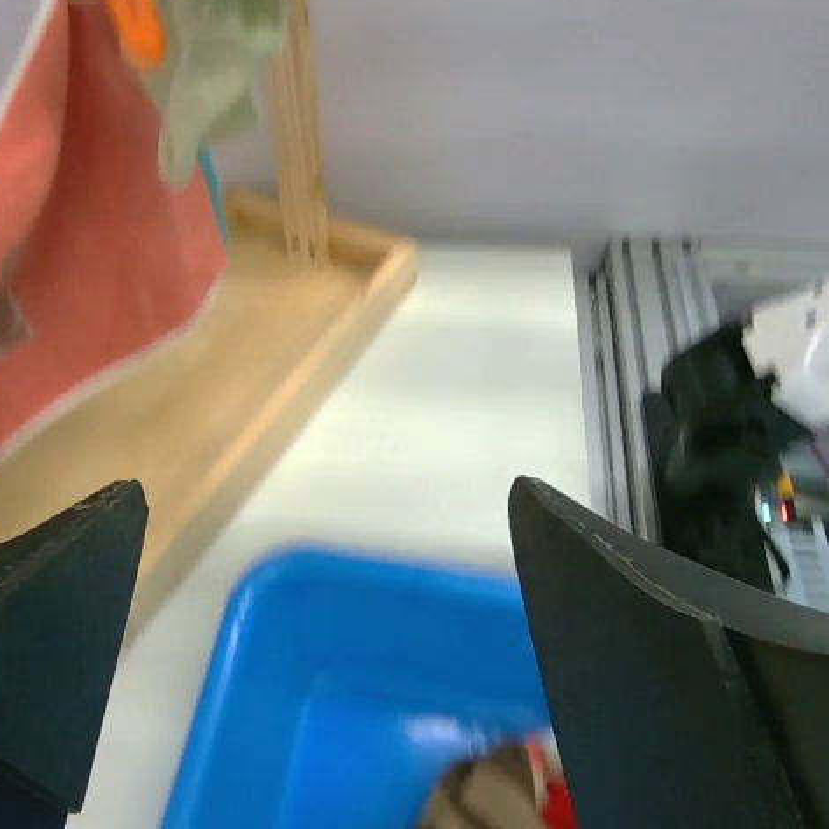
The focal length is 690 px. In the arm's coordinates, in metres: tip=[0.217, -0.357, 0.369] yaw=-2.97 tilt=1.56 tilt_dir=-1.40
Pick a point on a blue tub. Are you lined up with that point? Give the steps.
Blue tub: pixel (363, 672)
Going straight down, the gripper lands at: (395, 804)
Offset right in the image ≈ -0.016 m
Offset up in the image ≈ 0.072 m
Image right, in the arm's axes = (cos(yaw), sin(yaw)) = (cos(-2.97), sin(-2.97)) = (-0.985, -0.171)
Image up, in the arm's axes = (-sin(yaw), cos(yaw)) = (0.171, -0.985)
Move = offset right × image right + offset up × image up = -0.016 × (-0.985, -0.171) + 0.072 × (0.171, -0.985) = (0.028, -0.068) m
Goal = tip + move = (0.217, -0.357) + (0.028, -0.068) = (0.245, -0.425) m
Length of the move = √(0.028² + (-0.068)²) = 0.074 m
Lined up (within 0.02 m)? 0.074 ≥ 0.02, so no
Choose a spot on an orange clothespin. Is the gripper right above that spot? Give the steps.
Orange clothespin: pixel (144, 53)
Going straight down, the gripper lands at: (395, 804)
Offset right in the image ≈ -0.102 m
Offset up in the image ≈ 0.299 m
Image right, in the arm's axes = (cos(yaw), sin(yaw)) = (cos(-2.97), sin(-2.97)) = (-0.985, -0.171)
Image up, in the arm's axes = (-sin(yaw), cos(yaw)) = (0.171, -0.985)
Move = offset right × image right + offset up × image up = -0.102 × (-0.985, -0.171) + 0.299 × (0.171, -0.985) = (0.152, -0.277) m
Goal = tip + move = (0.217, -0.357) + (0.152, -0.277) = (0.369, -0.634) m
Length of the move = √(0.152² + (-0.277)²) = 0.316 m
Lined up (within 0.02 m)? 0.316 ≥ 0.02, so no
